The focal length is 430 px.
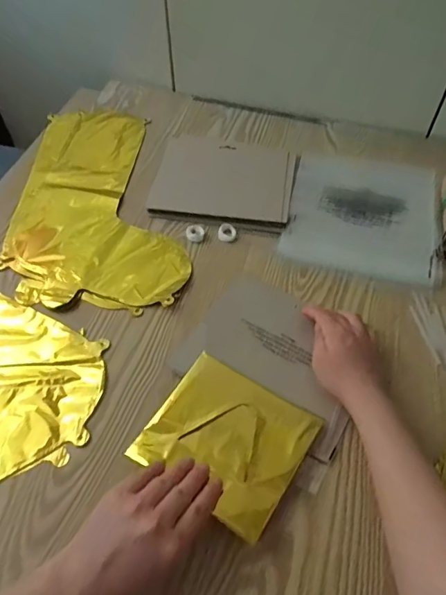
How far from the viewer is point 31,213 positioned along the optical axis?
61.7 centimetres

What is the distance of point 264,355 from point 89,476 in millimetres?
215

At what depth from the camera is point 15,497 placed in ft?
1.322

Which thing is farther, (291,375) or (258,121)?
(258,121)

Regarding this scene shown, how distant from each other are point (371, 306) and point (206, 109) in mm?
475

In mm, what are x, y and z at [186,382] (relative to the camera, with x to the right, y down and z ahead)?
(-38, 89, 458)

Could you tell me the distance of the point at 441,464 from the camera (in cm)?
41.6

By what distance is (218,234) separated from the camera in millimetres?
598

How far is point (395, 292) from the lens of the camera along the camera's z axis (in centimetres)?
54.5

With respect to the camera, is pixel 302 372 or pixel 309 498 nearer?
pixel 309 498

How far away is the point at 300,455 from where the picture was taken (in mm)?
410

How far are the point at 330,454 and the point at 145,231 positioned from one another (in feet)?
1.234

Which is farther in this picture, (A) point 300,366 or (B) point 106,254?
(B) point 106,254

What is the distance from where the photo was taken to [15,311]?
1.720ft

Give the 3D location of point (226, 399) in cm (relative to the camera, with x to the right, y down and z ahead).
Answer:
(0.3, 10.4, 44.5)

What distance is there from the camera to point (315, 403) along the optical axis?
0.453 metres

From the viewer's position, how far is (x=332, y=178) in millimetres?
659

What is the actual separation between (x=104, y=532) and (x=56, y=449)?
13.1cm

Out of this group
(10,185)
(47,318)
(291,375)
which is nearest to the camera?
(291,375)

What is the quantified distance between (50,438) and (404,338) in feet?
1.318

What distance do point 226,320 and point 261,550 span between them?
24.0 centimetres

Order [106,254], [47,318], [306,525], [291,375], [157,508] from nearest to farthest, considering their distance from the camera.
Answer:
[157,508] → [306,525] → [291,375] → [47,318] → [106,254]

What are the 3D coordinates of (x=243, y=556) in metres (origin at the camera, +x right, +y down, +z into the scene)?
(0.018, 0.222, 0.373)
